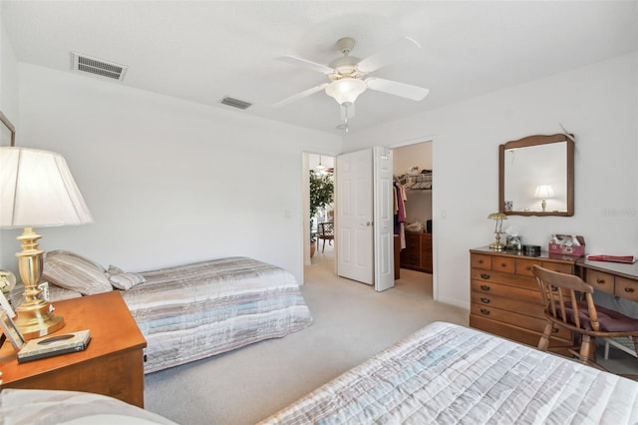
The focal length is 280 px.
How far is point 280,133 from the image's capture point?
13.8ft

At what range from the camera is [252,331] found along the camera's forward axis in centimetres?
253

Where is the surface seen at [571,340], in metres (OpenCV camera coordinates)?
(2.03, 1.03, 2.26)

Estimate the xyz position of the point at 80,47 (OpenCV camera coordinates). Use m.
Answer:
(-1.89, -1.31, 2.23)

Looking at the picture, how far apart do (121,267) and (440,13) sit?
359cm

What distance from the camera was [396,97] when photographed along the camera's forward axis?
10.6ft

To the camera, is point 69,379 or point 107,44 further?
point 107,44

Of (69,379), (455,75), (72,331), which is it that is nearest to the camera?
(69,379)

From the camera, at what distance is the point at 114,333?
116 cm

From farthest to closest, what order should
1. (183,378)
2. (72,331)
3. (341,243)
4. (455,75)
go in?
(341,243) > (455,75) > (183,378) > (72,331)

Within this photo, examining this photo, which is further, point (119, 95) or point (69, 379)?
point (119, 95)

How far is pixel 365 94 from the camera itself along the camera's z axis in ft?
10.5

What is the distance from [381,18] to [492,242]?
2.59 m

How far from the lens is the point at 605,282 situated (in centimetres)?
202

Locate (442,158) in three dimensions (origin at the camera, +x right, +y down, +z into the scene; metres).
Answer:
(1.57, -0.69, 3.59)

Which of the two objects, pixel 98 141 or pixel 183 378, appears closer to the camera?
pixel 183 378

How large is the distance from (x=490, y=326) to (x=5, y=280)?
3530 millimetres

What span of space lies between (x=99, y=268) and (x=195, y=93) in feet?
6.66

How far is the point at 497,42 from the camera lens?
216 cm

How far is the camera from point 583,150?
2.58 metres

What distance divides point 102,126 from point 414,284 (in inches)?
178

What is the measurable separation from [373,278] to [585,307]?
2.51 m

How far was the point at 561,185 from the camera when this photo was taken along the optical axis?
270 centimetres
